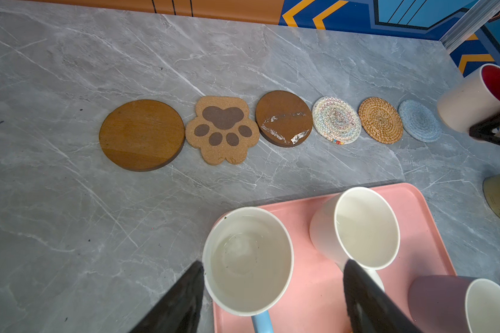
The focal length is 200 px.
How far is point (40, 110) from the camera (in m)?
0.285
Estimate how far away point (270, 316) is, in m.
0.256
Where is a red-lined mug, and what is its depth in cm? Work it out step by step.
Location: (465, 101)
Endpoints: (466, 76), (490, 116)
Apparent size = √((490 − 466)² + (116 − 76)²) = 47 px
Real size ≈ 7.2 cm
Depth = focal length × real size / apparent size = 200 × 7.2 / 47 = 30.6 cm
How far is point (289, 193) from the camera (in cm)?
32.6
